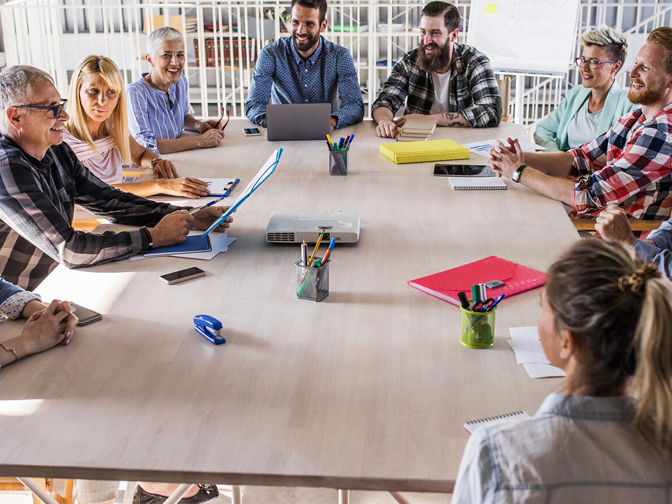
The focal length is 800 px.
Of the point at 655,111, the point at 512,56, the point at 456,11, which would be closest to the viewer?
the point at 655,111

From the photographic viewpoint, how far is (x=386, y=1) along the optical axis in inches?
322

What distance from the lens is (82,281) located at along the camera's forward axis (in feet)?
6.80

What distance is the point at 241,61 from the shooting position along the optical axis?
7012 mm

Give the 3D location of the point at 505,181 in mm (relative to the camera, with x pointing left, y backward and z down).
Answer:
(-618, -2911, -257)

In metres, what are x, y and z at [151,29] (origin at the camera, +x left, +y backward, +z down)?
(1.73, -7.45, -2.08)

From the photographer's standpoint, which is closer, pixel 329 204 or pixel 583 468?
pixel 583 468

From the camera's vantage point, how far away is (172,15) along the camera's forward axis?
27.7ft

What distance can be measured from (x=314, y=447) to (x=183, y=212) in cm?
115

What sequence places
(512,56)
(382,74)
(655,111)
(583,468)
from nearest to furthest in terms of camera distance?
(583,468) → (655,111) → (512,56) → (382,74)

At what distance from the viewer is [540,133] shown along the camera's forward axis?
3889mm

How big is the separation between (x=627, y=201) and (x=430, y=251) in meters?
1.05

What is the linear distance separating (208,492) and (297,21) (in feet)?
8.03

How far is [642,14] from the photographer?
8.40m

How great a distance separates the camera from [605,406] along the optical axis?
1061 millimetres

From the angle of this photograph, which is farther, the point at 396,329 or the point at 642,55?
the point at 642,55

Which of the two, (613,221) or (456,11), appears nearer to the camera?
(613,221)

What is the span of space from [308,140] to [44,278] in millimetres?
1472

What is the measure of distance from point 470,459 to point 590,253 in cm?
33

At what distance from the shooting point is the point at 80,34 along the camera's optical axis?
8.61m

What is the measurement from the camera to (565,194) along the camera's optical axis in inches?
106

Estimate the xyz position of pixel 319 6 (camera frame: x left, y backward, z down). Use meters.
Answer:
(0.08, -4.04, -1.24)

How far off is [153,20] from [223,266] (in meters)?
5.66
